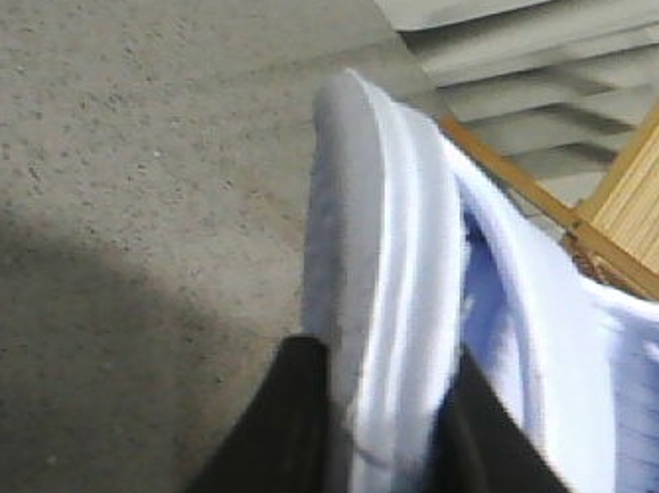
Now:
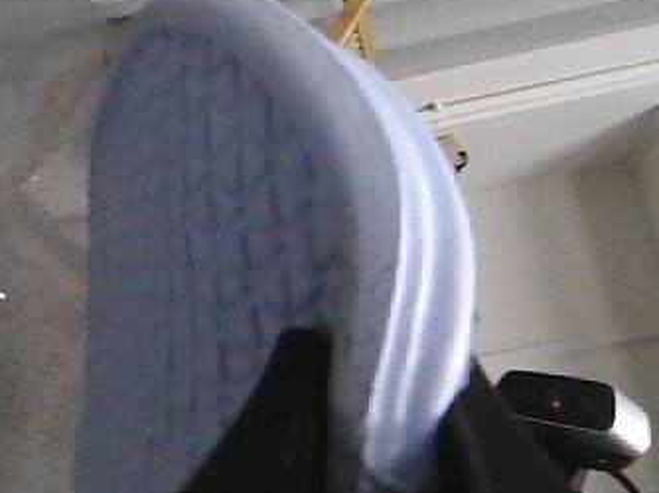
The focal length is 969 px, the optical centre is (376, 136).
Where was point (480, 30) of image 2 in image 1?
out of view
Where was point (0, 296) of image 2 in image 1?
hidden
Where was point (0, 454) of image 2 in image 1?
out of view
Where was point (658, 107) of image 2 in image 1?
out of view
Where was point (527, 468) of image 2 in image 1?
on the gripper
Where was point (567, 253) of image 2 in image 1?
out of view
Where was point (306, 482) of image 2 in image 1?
on the gripper
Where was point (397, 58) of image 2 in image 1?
out of view
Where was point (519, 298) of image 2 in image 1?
out of view
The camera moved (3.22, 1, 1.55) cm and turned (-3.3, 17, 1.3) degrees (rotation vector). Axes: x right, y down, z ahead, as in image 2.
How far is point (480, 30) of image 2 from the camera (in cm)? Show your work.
Same point in image 1: out of view, so can't triangulate
Estimated depth ≈ 123.7 cm
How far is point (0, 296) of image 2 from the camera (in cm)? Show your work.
Same point in image 1: hidden, so can't triangulate
Estimated depth ≈ 62.7 cm
